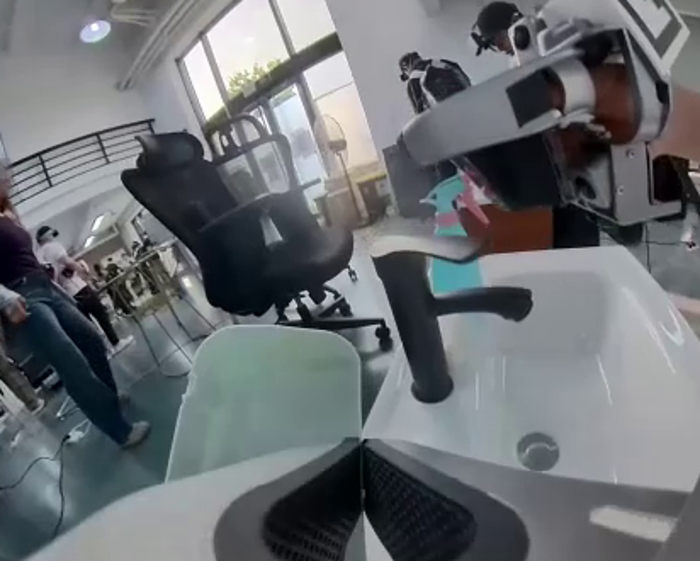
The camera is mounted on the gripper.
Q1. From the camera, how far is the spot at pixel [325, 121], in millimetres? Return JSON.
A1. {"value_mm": 3896}

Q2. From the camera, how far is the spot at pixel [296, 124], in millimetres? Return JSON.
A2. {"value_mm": 4095}

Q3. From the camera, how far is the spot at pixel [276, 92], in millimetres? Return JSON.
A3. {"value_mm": 3884}

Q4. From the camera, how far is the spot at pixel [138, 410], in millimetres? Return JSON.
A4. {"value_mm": 1215}

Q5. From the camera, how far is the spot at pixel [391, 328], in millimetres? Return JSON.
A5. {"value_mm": 1206}

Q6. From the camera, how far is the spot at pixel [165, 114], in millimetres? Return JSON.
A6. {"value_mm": 4262}

